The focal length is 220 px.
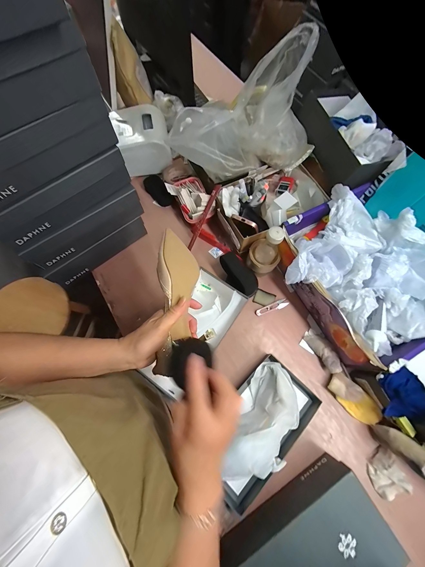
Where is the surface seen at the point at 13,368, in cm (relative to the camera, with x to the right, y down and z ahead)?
(-24.9, 10.6, 27.0)

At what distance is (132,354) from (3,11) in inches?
18.75

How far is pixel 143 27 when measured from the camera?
2.790 ft

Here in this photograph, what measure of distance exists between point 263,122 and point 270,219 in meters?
0.247

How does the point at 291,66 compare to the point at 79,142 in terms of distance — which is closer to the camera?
the point at 79,142

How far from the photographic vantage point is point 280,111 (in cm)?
53.9

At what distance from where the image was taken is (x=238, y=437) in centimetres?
46.3

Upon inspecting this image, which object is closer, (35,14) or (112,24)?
(35,14)

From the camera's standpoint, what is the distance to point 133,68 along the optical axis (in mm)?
698

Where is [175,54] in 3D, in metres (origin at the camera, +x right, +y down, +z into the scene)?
(-0.151, -0.945, 0.895)

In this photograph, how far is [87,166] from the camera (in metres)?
0.442

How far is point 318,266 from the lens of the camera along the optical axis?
0.498 metres

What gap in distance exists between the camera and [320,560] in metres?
0.389

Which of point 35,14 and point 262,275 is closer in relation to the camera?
point 35,14

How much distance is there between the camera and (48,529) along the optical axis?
0.515 ft

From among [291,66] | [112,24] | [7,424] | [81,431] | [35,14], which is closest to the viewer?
[7,424]

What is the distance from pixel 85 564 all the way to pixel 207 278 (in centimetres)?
55.0

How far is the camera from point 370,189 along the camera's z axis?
0.601 m

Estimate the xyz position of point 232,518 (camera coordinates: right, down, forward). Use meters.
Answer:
(0.043, 0.521, 0.480)

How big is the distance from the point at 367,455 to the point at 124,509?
1.944 ft

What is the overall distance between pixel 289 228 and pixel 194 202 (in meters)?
0.296

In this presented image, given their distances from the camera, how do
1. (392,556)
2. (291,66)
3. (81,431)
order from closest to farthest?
(81,431), (392,556), (291,66)
